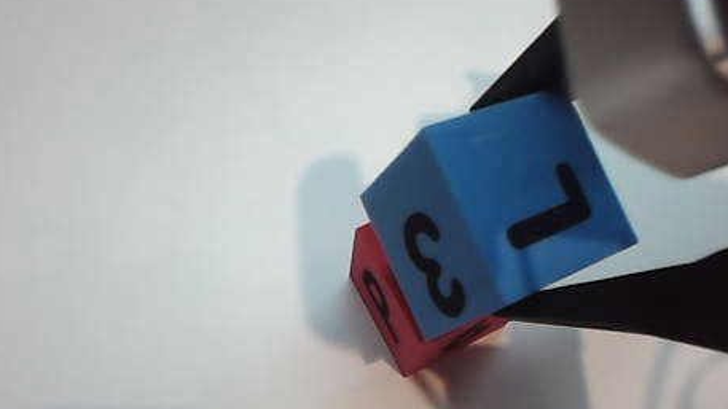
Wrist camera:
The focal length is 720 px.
If I add a logo on one half, which half keeps it off the blue block at (497, 201), right or left?
Answer:
left
When shrinking the frame from the left edge only, which survives the crop longest, the red block at (373, 279) or the blue block at (497, 201)?
Answer:
the blue block
